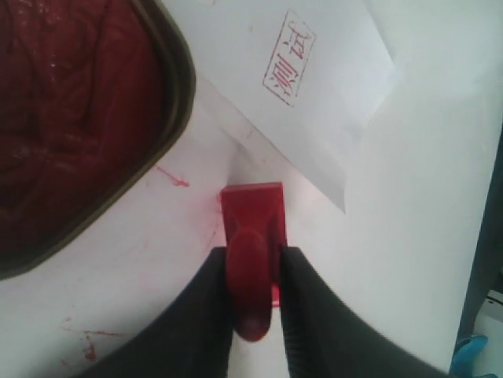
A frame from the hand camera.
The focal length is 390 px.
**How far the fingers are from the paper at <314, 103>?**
About 91 mm

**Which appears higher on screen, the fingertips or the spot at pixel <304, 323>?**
The fingertips

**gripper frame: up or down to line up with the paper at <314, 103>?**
Up

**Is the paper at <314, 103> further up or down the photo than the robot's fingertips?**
Up

